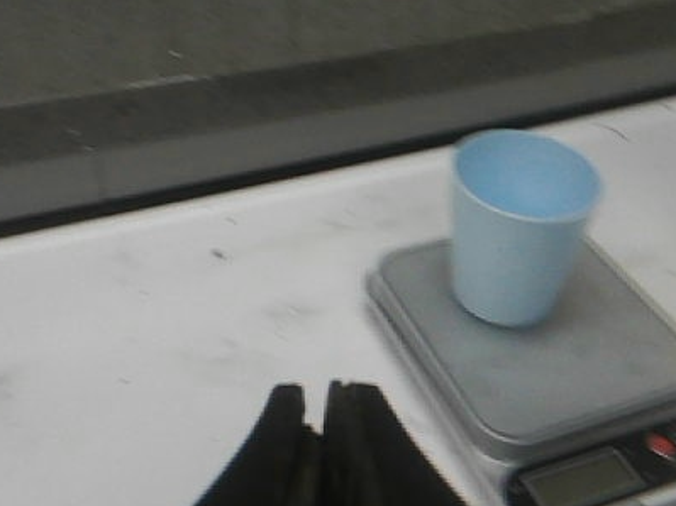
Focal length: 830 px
Prompt: depth from camera for the spot at [182, 288]
Response: about 51.6cm

Prompt: Based on this photo, what's the distance between the spot at [524, 312] and the spot at [38, 327]?
Response: about 27.7cm

Prompt: what depth is the spot at [524, 312] at
Response: about 44.1cm

Prompt: Need depth of the spot at [354, 473] from the camera.
Response: about 9.5cm

Prompt: What is the distance between the camera and the spot at [38, 327]?
Response: about 48.4cm

